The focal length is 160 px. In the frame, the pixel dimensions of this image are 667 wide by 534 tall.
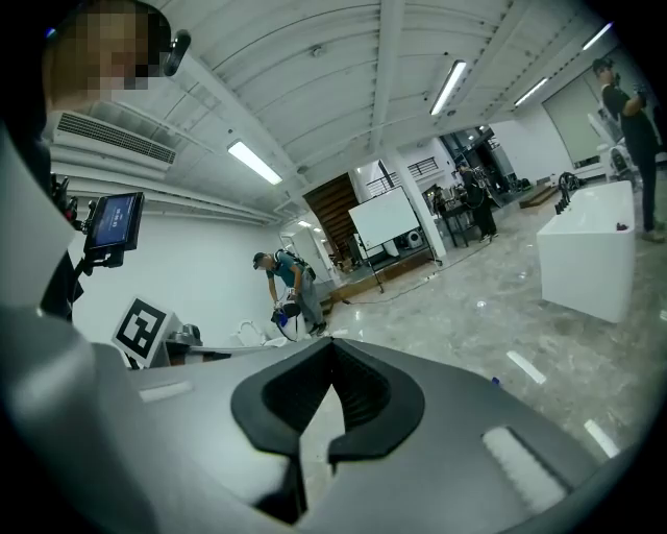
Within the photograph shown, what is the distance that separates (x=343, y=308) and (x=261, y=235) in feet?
8.747

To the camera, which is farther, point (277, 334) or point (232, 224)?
point (232, 224)

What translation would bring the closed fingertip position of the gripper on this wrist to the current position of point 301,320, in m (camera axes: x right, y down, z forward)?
(-0.501, 0.870, 2.208)

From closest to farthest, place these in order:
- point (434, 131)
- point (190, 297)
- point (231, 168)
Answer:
point (190, 297), point (231, 168), point (434, 131)

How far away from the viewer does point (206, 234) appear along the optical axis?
6.967 ft

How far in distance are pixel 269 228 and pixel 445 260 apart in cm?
441.4

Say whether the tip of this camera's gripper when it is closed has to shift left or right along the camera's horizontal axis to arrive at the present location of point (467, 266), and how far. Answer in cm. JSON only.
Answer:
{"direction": "right", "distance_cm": 201.5}

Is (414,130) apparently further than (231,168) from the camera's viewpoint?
Yes

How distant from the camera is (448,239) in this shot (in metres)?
3.162

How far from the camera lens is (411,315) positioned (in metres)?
1.678

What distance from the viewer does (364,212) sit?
2885 mm

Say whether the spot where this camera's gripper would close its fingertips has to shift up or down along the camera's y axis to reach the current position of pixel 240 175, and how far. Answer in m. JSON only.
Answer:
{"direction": "up", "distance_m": 1.428}

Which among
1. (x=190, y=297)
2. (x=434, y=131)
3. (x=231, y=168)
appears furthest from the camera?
(x=434, y=131)

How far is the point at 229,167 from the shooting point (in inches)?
72.76

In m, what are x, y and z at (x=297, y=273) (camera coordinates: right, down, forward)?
(-0.511, 0.176, 2.127)

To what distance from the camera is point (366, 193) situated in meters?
3.409

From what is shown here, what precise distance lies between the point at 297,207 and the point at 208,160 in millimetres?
2875

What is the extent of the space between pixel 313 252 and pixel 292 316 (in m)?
2.967

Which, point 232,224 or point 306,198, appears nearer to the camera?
point 232,224

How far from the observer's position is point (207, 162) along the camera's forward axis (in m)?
1.521

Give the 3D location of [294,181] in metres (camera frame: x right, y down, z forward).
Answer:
(-0.865, -1.698, 3.125)

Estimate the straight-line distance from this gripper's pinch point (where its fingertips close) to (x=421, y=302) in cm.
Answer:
208.0

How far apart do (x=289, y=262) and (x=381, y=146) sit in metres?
3.108

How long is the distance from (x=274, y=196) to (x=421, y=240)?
360.9cm

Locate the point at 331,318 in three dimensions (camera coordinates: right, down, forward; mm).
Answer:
(-49, 1029, 2709)

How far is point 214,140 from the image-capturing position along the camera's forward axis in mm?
1278

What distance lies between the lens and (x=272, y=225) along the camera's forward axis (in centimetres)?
455.0
